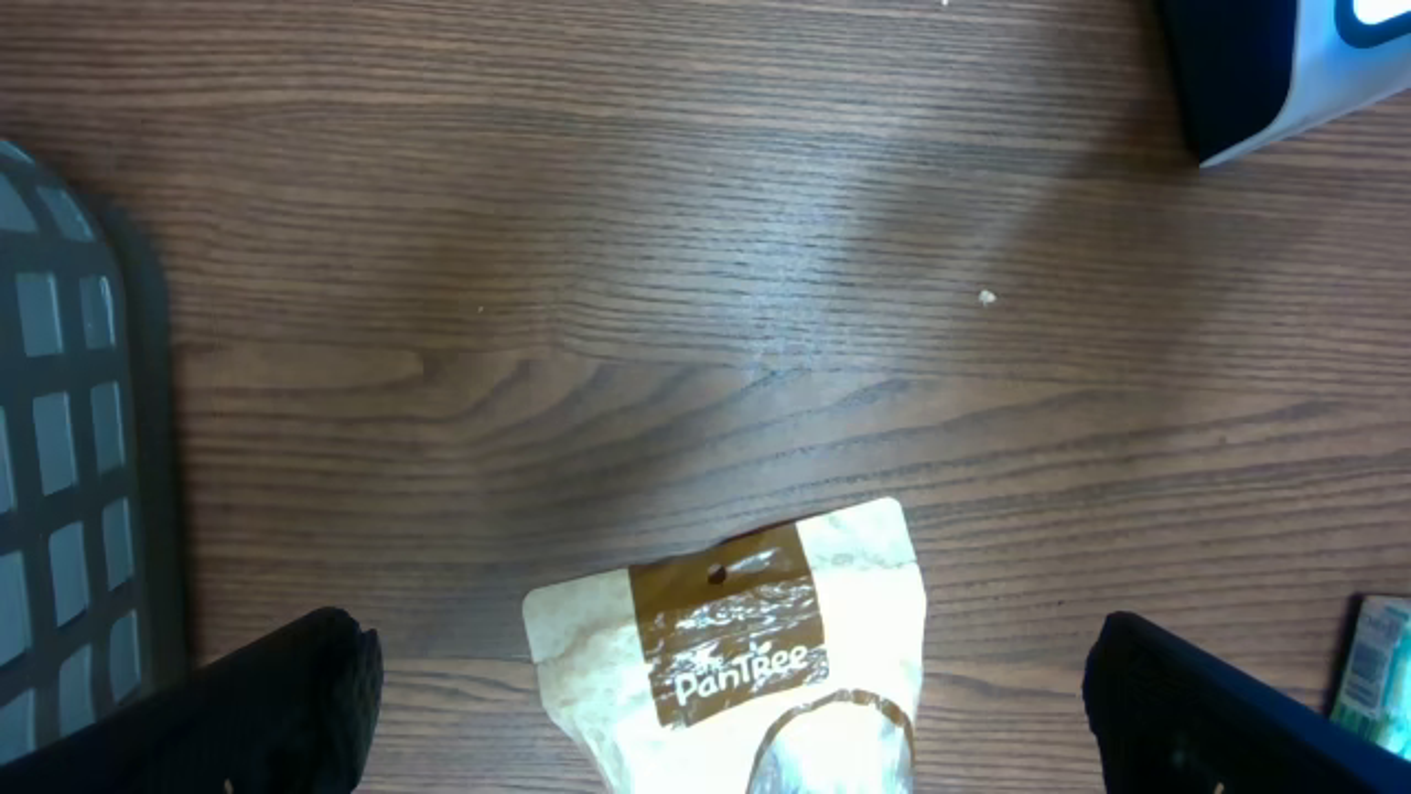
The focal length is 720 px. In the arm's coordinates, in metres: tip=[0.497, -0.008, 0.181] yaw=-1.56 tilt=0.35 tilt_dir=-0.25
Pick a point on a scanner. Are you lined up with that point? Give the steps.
Scanner: pixel (1301, 80)
Spot straight below the gripper: (660, 428)
Offset right in the image ≈ 0.193 m
Offset up in the image ≈ 0.117 m
Image right, in the arm's axes = (cos(yaw), sin(yaw)) = (cos(-1.56), sin(-1.56)) = (0.011, -1.000)
Image up, in the arm's axes = (-sin(yaw), cos(yaw)) = (1.000, 0.011)
Move = offset right × image right + offset up × image up = 0.193 × (0.011, -1.000) + 0.117 × (1.000, 0.011) = (0.119, -0.192) m
Target = tip + move = (0.497, -0.008) + (0.119, -0.192) = (0.616, -0.200) m
Distance to move = √(0.119² + (-0.192)²) = 0.226 m
Lined up (within 0.02 m)? 0.226 ≥ 0.02, so no
